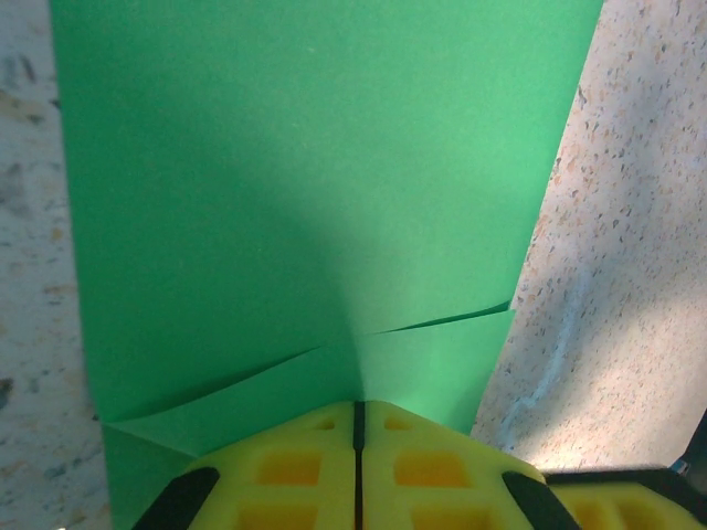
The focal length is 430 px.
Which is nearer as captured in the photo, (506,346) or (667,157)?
(506,346)

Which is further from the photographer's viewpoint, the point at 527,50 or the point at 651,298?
the point at 651,298

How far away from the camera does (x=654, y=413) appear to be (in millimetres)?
312

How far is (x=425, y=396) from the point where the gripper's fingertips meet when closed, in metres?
0.023

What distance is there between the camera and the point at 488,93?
0.087 m

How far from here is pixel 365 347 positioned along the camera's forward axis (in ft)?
0.293

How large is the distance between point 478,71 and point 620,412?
243 millimetres

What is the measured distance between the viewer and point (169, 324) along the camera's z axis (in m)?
0.062

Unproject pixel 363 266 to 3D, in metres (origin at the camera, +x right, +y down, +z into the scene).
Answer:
(0.002, 0.000, 0.082)

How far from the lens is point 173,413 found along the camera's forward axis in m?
0.067

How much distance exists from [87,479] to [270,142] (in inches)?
2.18

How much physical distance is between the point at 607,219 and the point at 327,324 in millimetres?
113

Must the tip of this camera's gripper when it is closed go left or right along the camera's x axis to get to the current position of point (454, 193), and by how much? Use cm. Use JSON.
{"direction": "right", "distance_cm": 2.0}

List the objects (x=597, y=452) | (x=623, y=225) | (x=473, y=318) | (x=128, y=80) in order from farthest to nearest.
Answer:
1. (x=597, y=452)
2. (x=623, y=225)
3. (x=473, y=318)
4. (x=128, y=80)

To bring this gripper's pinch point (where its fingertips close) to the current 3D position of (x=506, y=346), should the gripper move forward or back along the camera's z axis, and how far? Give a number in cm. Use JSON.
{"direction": "forward", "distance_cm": 3.6}

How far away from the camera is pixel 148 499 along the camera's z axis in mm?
69

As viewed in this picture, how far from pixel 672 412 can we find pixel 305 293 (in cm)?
41.4

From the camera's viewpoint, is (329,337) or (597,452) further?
(597,452)

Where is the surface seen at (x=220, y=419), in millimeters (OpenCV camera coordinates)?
(-23, 26, 73)

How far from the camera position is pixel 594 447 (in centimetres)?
23.8

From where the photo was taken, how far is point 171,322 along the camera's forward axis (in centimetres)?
6.2

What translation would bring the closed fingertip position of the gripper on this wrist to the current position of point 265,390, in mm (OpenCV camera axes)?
(-17, -12, -16)

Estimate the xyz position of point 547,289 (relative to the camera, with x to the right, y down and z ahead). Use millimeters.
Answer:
(60, 8, 133)

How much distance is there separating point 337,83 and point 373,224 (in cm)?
2.6

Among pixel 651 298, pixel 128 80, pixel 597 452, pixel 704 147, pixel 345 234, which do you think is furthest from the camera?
pixel 597 452

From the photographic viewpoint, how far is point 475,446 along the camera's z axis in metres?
0.069
